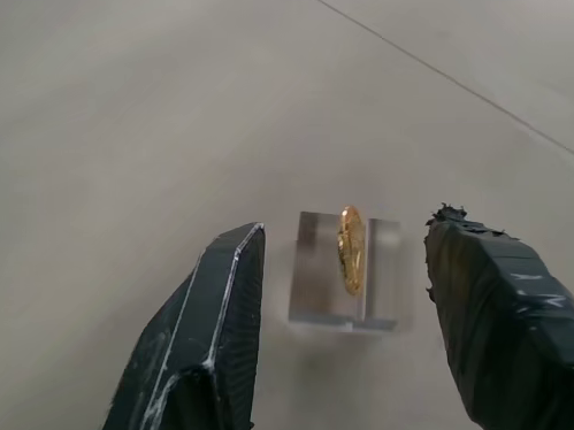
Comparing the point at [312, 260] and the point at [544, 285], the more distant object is the point at [312, 260].
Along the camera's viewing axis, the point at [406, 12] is 0.200 metres out.
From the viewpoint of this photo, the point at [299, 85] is 0.179 metres away.
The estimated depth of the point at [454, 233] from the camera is 0.087 metres.
